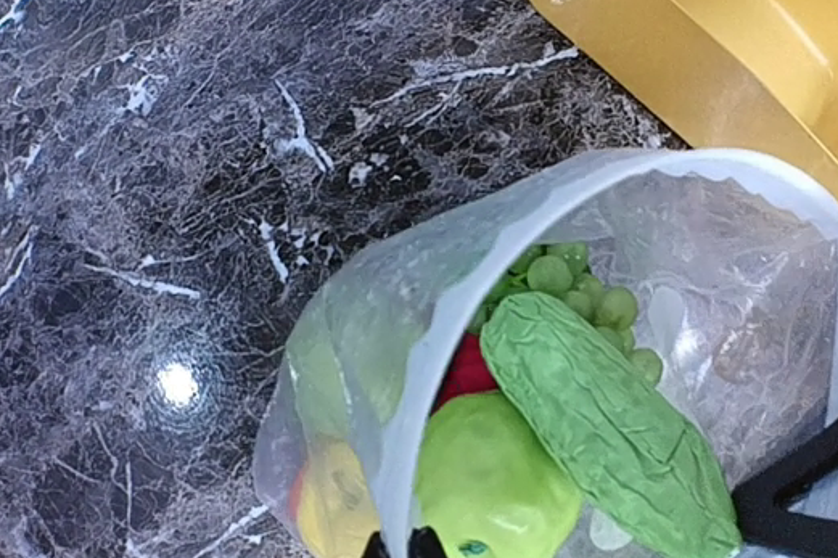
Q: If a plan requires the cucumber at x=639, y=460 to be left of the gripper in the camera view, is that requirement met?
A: no
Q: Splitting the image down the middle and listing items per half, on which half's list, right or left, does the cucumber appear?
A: right
